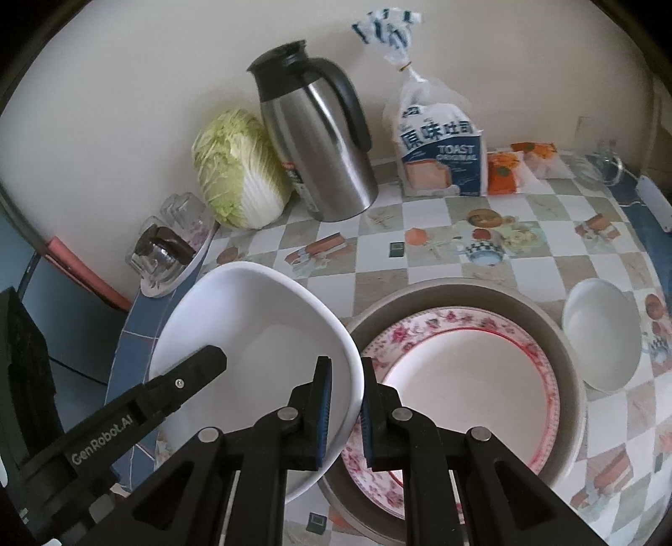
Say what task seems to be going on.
The gripper seems to be handling a white bowl beside a basin of dishware.

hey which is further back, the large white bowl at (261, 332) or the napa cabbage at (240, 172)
napa cabbage

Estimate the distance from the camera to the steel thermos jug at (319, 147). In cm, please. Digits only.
29.8

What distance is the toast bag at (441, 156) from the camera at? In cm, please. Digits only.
28.2

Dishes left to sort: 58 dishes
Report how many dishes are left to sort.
58 dishes

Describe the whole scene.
A black gripper reaches over a table with a checkered, food-patterned covering. Between and around its jaws are a white bowl and a metal basin holding a pink floral-rimmed plate. Behind them stand a leafy cabbage, a steel jug, a bag of toast and some glasses against a pale wall.

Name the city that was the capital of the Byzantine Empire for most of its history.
Constantinople was the capital of the Byzantine Empire for most of its history.

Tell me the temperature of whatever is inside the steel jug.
Can't tell from a photo.

